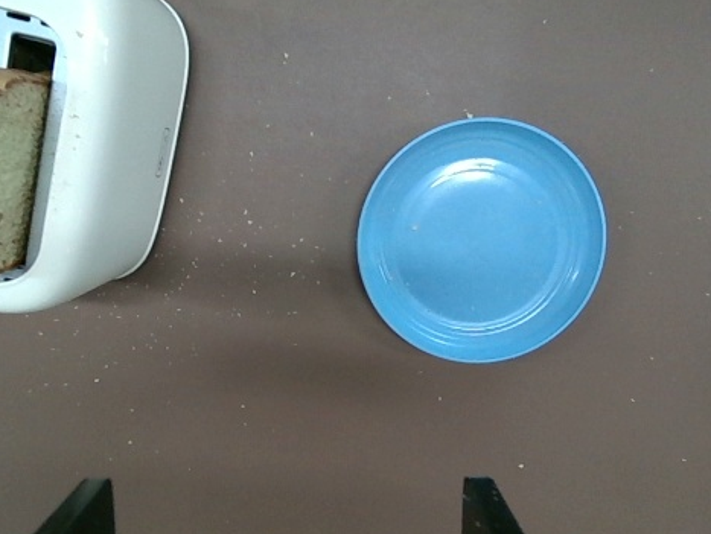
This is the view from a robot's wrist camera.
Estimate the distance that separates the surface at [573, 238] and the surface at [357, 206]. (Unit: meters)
0.179 meters

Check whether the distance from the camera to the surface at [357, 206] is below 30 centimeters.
no

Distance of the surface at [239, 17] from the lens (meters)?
0.461 meters

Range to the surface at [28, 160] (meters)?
0.317 meters

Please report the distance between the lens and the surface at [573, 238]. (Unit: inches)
19.3 inches

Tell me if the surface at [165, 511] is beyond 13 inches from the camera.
yes

